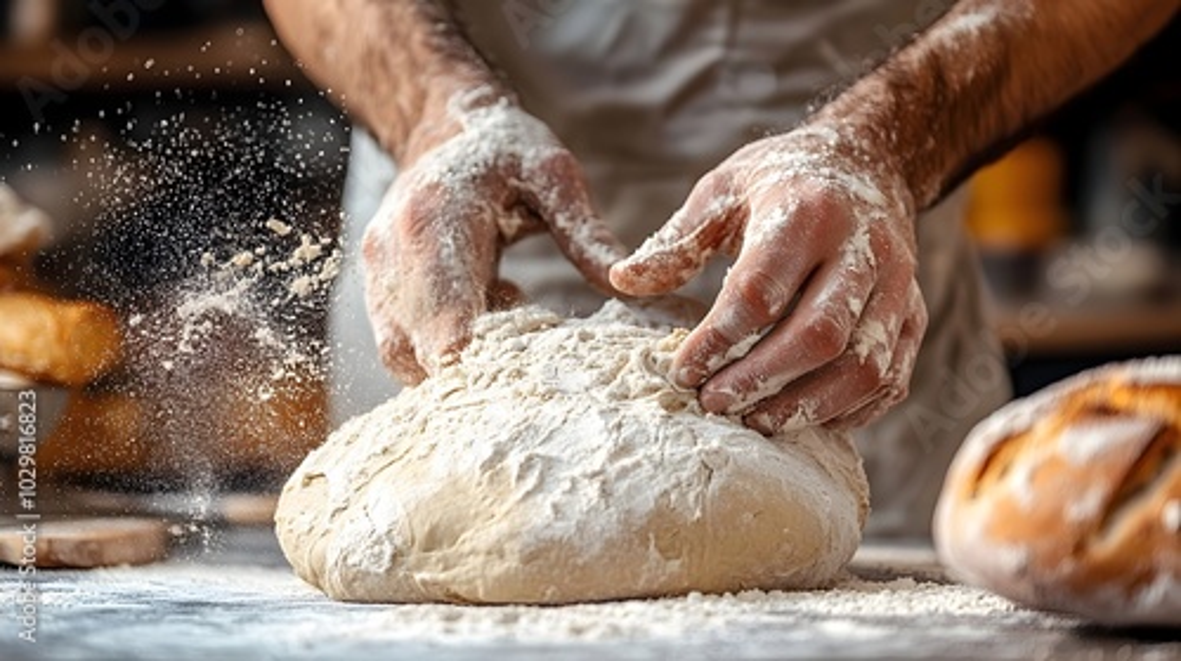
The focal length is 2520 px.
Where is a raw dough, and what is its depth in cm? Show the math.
Location: (565, 482)
Edge pixels: (286, 487), (863, 482)
Span in the image = sqrt((863 - 286)^2 + (487 - 482)^2) = 577 px
True span ≈ 28.0 cm
Distance from the camera = focal length * true span / span in the image = 2520 * 28.0 / 577 = 122.3 cm
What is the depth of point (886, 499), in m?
1.665
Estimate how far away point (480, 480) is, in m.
1.214
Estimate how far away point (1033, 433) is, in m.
1.084
